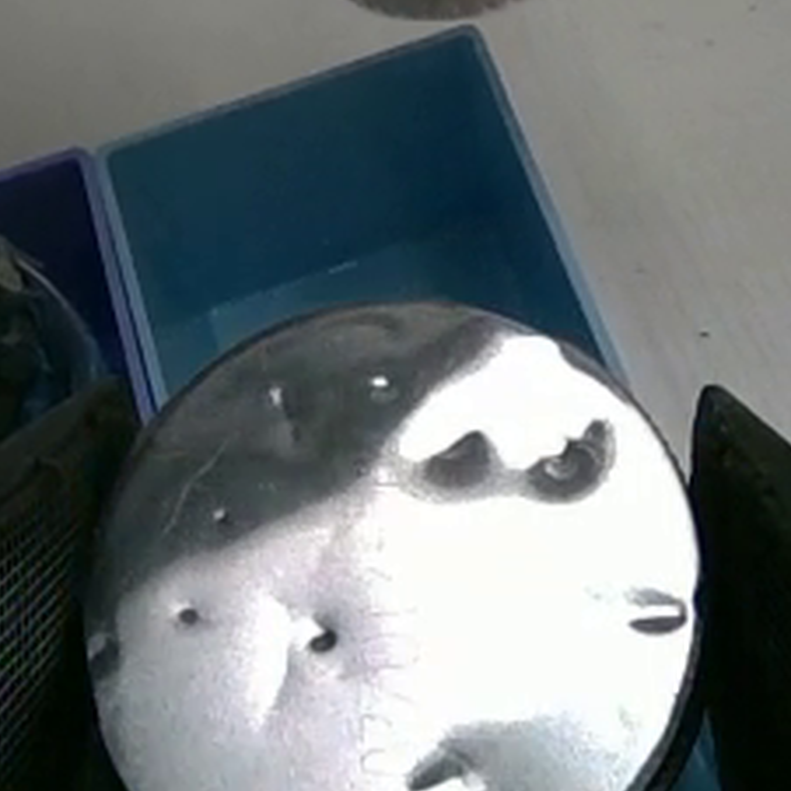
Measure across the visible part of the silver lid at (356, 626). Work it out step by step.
True size ≈ 5.3 cm
Opposite edges: (89, 626), (694, 626)
Size in the image = 694 - 89 = 605 px
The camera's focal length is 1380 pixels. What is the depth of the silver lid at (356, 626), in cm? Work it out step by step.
Depth = focal length × true size / size in the image = 1380 × 5.3 / 605 = 12.1 cm
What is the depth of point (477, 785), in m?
0.113
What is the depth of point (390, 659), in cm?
11.8
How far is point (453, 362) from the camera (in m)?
0.130
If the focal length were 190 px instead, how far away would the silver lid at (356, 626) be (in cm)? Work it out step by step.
Depth = focal length × true size / size in the image = 190 × 5.3 / 605 = 1.7 cm
